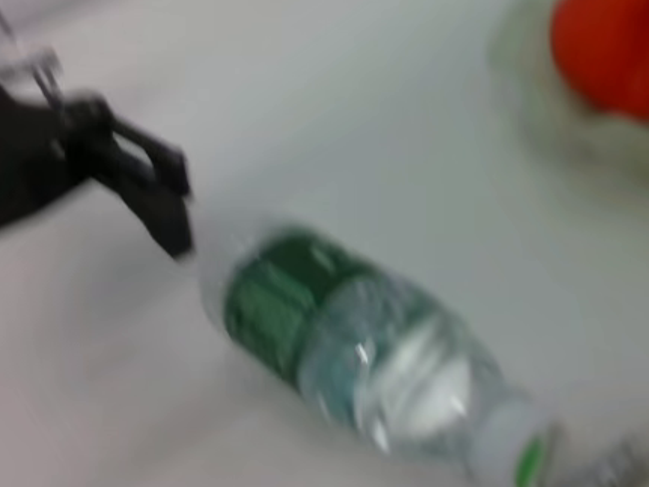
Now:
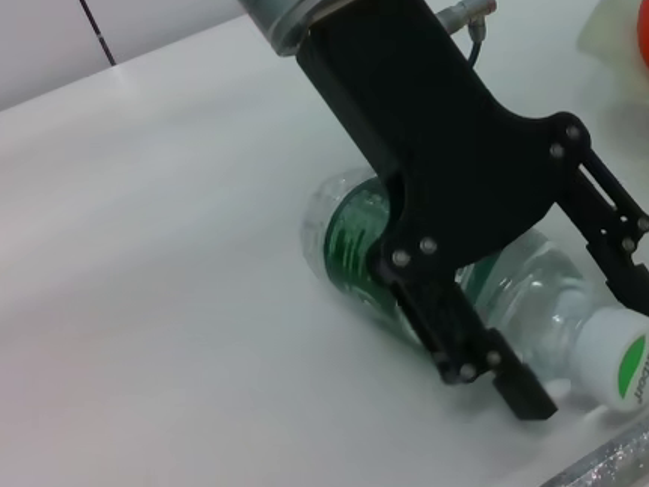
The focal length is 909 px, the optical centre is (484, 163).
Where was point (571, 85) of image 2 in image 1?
[489, 78]
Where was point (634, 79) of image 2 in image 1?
[545, 100]
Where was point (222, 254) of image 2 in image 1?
[136, 289]
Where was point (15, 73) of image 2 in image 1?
out of view
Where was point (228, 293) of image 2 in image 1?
[143, 338]
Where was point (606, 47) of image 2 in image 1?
[517, 60]
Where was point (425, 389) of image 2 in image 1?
[339, 459]
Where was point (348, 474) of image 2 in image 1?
out of view
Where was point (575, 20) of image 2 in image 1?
out of view
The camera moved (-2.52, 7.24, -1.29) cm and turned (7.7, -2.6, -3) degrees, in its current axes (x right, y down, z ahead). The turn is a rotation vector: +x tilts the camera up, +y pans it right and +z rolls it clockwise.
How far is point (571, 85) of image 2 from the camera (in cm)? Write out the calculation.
In image 1: (489, 78)
Lens distortion: small
With the camera's turn undone = (489, 78) rotated by (-7.7, 2.6, 3) degrees = (531, 202)
Parallax in y = 202 - 85 = 117 px
Pixels from centre = 202 - 163 = 39 px
Depth = (focal length * move down - pixels from centre * move ahead) / parallax = (909 * 7.24 - 39 * (-1.29)) / 117 = (6581.16 - (-50.31)) / 117 = 6631.47 / 117 = 56.7 cm
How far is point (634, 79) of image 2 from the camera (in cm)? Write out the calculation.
In image 1: (545, 100)
Lens distortion: small
With the camera's turn undone = (545, 100) rotated by (-7.7, 2.6, 3) degrees = (587, 227)
Parallax in y = 227 - 79 = 148 px
Pixels from centre = 227 - 163 = 64 px
Depth = (focal length * move down - pixels from centre * move ahead) / parallax = (909 * 7.24 - 64 * (-1.29)) / 148 = (6581.16 - (-82.56)) / 148 = 6663.72 / 148 = 45.0 cm
